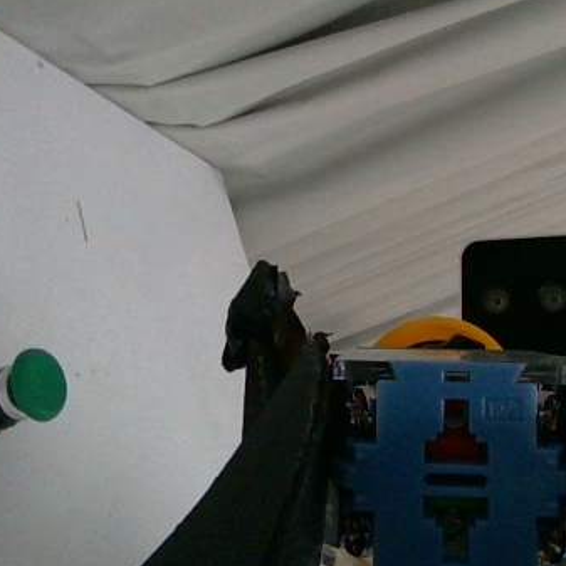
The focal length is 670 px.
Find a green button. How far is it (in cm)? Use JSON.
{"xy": [34, 380], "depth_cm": 34.0}
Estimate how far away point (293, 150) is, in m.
0.83
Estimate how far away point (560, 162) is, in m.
1.02
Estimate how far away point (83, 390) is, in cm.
48.9
